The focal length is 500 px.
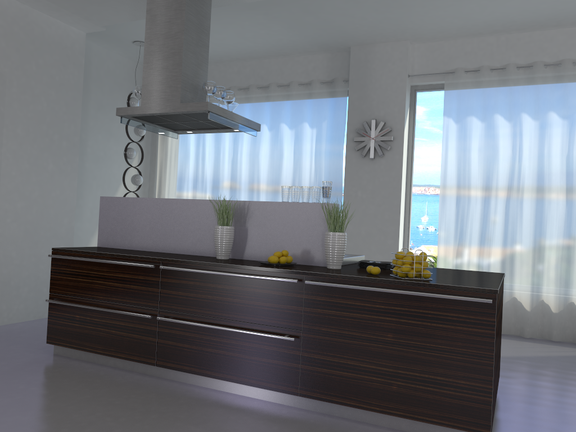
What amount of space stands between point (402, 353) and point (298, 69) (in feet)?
16.7

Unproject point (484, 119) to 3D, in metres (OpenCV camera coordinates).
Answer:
(2.30, -1.13, 5.83)

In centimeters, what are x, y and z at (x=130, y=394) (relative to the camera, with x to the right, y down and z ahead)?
(-101, 114, 318)

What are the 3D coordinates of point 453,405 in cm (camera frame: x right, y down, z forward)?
(88, 101, 267)

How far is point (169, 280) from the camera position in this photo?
11.4ft

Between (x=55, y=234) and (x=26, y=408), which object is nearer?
(x=26, y=408)

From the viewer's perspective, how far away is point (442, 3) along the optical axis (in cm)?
515

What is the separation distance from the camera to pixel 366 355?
9.43 feet

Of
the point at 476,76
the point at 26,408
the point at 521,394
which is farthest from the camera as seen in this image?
the point at 476,76

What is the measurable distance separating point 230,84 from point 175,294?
4712 mm

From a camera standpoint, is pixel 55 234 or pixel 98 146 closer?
pixel 55 234

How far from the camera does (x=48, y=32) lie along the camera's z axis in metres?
5.26

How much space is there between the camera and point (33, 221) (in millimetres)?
5180

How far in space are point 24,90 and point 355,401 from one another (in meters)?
4.40

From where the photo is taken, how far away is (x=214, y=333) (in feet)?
10.9

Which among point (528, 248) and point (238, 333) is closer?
point (238, 333)

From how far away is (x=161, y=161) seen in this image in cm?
782

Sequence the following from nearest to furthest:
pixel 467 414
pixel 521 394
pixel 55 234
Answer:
pixel 467 414
pixel 521 394
pixel 55 234

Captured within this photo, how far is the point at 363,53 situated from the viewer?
21.1 feet

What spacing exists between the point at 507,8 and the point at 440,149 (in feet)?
5.73

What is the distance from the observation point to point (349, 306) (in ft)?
9.62

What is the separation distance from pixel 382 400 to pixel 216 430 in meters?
0.94

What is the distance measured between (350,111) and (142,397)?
4518 millimetres
